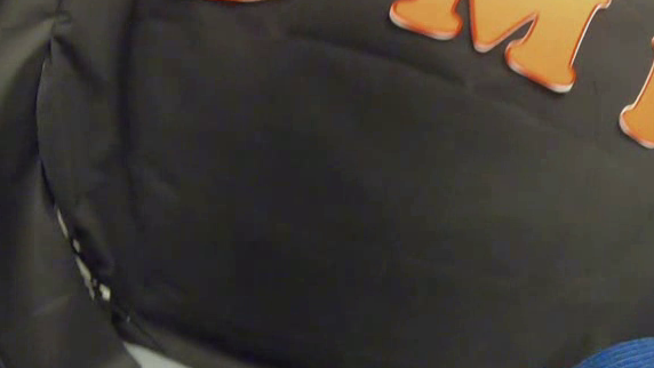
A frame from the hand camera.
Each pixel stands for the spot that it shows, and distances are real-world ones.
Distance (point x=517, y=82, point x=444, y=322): 0.583 m
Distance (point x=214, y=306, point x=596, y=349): 1.027 m
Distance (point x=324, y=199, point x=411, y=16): 0.397 m
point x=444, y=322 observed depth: 0.712 m
